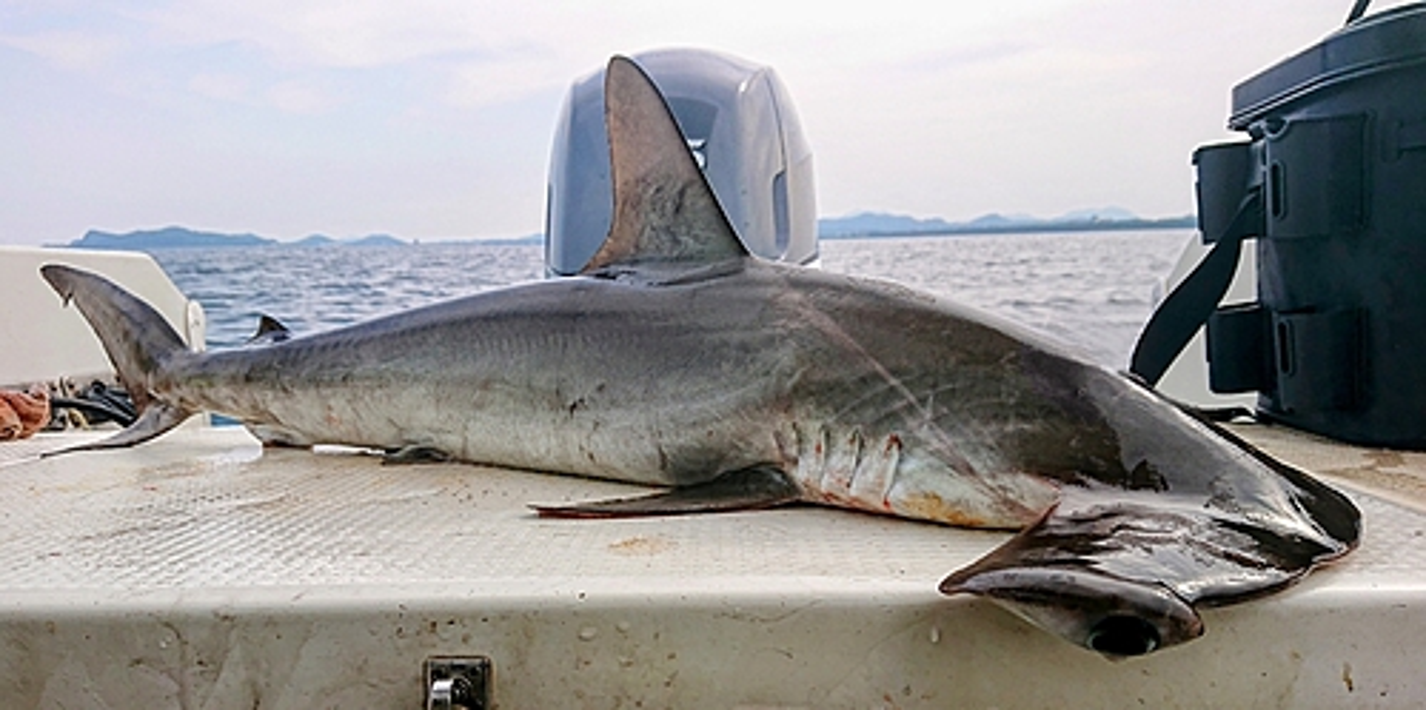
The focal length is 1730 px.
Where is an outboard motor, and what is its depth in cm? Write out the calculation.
Position in the image: (720, 143)
Edges: (551, 169), (808, 149)
Span in the image = sqrt((808 - 551)^2 + (169 - 149)^2) = 258 px
Physical span: about 45.0 cm
Depth = focal length * physical span / span in the image = 1730 * 45.0 / 258 = 301.7 cm
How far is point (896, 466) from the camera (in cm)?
142.7
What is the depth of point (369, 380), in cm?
179.4
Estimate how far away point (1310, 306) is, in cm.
179.9
